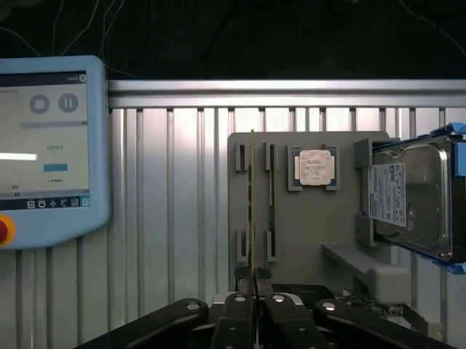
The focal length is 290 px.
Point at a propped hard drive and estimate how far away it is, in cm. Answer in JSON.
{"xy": [416, 209], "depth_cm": 25.3}
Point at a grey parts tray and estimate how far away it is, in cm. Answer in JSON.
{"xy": [313, 216], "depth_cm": 36.5}
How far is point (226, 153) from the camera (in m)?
0.373
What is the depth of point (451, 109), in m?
0.376
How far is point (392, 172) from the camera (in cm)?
29.0
